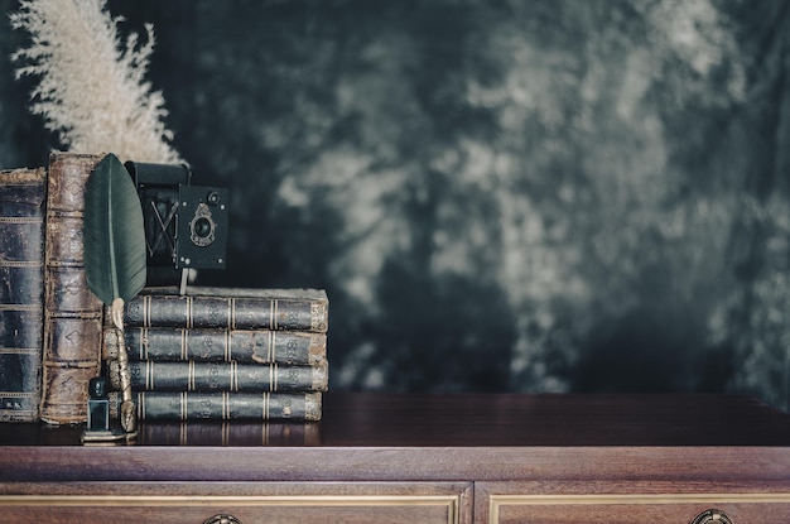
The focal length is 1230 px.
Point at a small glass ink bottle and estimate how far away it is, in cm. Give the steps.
Pixel: (99, 405)
Endpoints: (97, 376), (99, 431)
Span in pixels = sqrt((99 - 97)^2 + (431 - 376)^2) = 55 px
Real span: about 5.3 cm
Depth = focal length * real span / span in pixels = 1230 * 5.3 / 55 = 118.5 cm
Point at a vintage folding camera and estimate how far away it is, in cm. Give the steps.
Pixel: (181, 217)
Endpoints: (145, 163), (215, 268)
Span in pixels = sqrt((215 - 145)^2 + (268 - 163)^2) = 126 px
Real span: about 13.6 cm
Depth = focal length * real span / span in pixels = 1230 * 13.6 / 126 = 132.8 cm
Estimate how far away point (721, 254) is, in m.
1.583
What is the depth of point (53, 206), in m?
1.259
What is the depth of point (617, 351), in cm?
158.1
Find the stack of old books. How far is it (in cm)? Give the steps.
Pixel: (224, 352)
Endpoints: (102, 352), (324, 352)
Span in pixels = 324 - 102 = 222 px
Real span: about 23.3 cm
Depth = focal length * real span / span in pixels = 1230 * 23.3 / 222 = 129.1 cm
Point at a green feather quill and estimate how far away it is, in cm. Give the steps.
Pixel: (115, 255)
Endpoints: (107, 157), (128, 432)
Span in pixels = sqrt((128 - 107)^2 + (432 - 157)^2) = 276 px
Real span: about 27.7 cm
Depth = focal length * real span / span in pixels = 1230 * 27.7 / 276 = 123.4 cm
